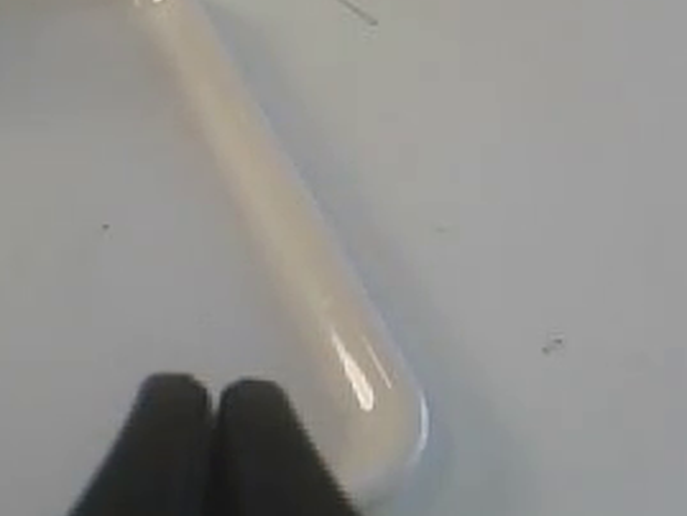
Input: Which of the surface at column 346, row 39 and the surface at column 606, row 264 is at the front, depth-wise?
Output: surface at column 606, row 264
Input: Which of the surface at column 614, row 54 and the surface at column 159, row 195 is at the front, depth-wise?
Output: surface at column 159, row 195
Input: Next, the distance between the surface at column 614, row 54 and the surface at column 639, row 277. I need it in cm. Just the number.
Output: 11.8
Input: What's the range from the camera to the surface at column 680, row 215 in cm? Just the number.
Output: 40.8
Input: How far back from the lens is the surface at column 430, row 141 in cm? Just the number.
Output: 42.7
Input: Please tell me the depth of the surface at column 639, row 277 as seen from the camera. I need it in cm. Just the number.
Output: 38.7
